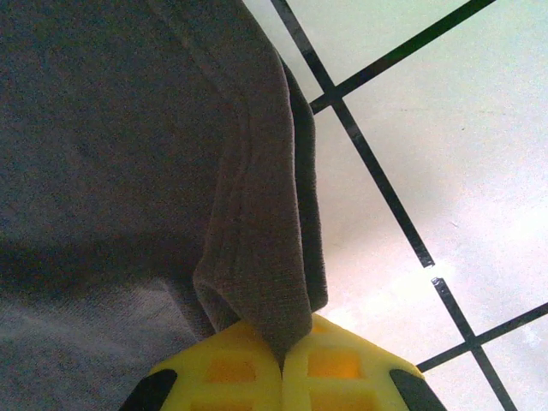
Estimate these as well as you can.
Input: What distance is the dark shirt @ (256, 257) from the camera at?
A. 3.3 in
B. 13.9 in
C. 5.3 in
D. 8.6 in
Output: A
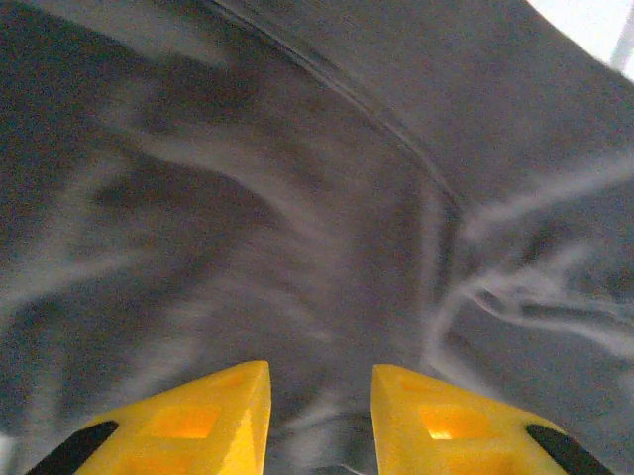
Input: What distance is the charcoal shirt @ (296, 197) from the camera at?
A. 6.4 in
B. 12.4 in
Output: A
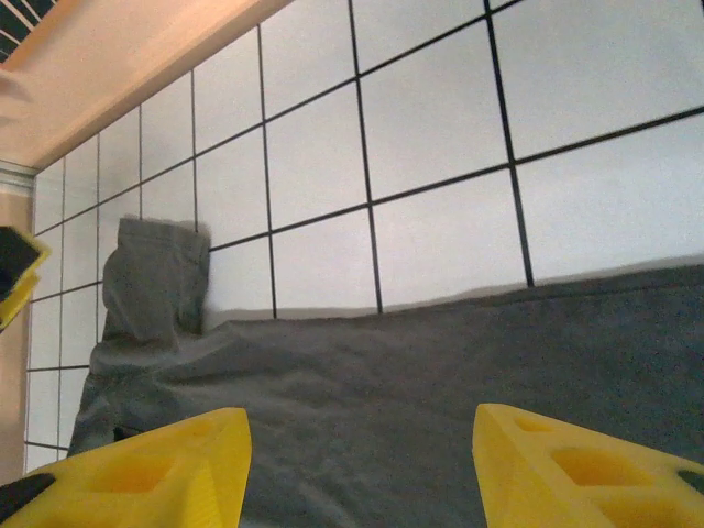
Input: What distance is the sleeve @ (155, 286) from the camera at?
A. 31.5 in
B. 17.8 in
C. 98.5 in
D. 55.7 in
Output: B
